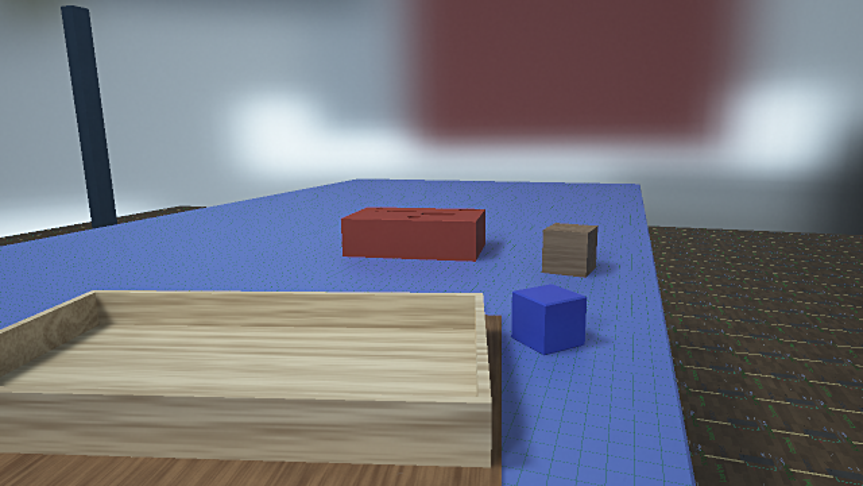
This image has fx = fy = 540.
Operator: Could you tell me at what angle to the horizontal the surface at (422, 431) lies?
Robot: 90°
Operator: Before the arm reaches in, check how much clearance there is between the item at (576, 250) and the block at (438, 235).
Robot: 0.08 m
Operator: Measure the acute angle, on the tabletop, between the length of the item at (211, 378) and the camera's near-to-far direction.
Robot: 86°
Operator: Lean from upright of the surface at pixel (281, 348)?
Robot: 90°
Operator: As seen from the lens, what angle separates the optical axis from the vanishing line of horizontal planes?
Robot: 12°
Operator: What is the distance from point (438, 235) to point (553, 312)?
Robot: 0.29 m
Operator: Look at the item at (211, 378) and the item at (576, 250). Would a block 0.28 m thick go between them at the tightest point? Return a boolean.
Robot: false
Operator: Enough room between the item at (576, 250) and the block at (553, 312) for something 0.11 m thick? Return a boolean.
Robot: true
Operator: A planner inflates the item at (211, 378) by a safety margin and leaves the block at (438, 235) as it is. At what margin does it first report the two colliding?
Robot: 0.24 m
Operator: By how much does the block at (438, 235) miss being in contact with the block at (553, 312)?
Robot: 0.23 m
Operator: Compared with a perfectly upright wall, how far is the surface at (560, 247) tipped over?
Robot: 0°
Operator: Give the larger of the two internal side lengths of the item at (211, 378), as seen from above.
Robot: 0.29 m
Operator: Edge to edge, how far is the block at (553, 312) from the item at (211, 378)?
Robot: 0.02 m
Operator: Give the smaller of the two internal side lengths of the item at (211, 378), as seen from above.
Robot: 0.15 m
